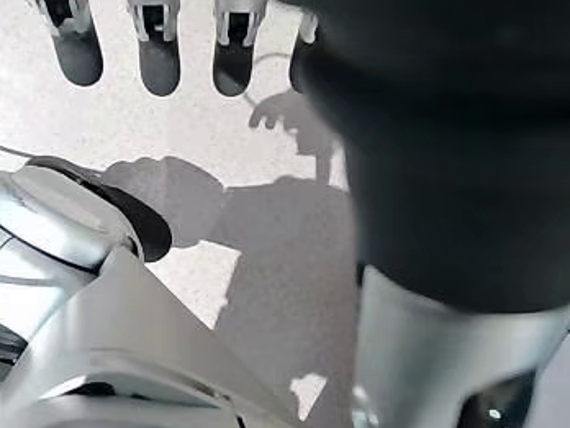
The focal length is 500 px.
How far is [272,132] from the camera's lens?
0.700m

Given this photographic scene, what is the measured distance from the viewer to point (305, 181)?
0.729 metres

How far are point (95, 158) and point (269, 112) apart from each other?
0.245m

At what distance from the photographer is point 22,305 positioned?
0.209 metres

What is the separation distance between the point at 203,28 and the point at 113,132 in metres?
0.178

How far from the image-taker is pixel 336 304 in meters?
0.766

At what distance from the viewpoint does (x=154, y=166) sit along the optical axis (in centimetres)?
63.2

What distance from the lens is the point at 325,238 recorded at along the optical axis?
749 millimetres

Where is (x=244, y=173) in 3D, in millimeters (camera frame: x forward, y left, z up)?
(688, 57, 57)

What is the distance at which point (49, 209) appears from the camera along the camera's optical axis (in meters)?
0.224

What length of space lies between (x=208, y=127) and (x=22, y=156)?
0.241m

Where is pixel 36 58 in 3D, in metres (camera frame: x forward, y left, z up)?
(0.548, 0.291, 0.184)

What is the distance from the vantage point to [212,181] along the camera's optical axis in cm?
66.9

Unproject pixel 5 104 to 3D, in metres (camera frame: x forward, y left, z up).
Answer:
(0.539, 0.327, 0.130)

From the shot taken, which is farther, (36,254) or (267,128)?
(267,128)

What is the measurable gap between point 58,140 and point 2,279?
0.411 meters

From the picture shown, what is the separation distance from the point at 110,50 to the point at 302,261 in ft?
1.277

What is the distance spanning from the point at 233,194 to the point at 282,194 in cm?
7.3

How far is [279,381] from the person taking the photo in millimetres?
742
